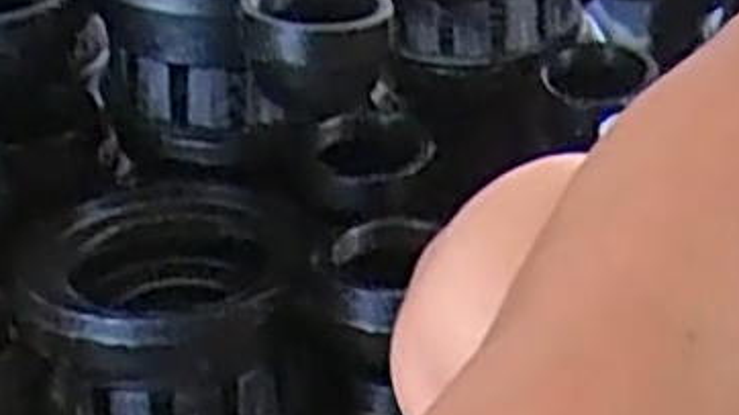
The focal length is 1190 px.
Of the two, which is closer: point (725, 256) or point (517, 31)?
point (725, 256)

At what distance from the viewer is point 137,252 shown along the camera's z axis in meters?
0.661

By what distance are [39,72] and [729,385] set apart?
1.683 feet

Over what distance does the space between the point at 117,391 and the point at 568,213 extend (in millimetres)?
335

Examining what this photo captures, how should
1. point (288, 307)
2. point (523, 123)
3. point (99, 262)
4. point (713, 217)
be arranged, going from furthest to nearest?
point (523, 123) > point (99, 262) > point (288, 307) > point (713, 217)

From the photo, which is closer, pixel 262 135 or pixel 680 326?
pixel 680 326

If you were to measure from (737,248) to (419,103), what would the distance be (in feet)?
1.452

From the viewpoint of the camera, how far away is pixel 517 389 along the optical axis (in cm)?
26.6

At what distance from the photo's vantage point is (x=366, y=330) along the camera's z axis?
57.7cm

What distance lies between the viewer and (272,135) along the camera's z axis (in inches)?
26.64

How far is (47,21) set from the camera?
66.0cm

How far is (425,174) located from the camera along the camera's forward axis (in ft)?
2.178

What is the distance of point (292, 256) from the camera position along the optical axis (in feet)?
2.200

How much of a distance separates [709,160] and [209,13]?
38.2 cm

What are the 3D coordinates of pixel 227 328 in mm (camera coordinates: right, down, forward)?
(-67, 57, 578)

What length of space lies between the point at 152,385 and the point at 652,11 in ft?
1.158

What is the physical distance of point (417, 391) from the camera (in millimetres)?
417

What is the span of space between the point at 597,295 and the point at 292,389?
360 mm

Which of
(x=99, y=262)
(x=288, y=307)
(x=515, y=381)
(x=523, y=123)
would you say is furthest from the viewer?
(x=523, y=123)

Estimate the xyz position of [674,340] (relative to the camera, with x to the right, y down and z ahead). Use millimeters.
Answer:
(71, 31, 272)

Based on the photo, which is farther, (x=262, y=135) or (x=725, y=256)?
(x=262, y=135)

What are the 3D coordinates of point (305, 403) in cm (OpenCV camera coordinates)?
(-3.3, 10.2, 62.9)

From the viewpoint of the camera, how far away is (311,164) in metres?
0.671
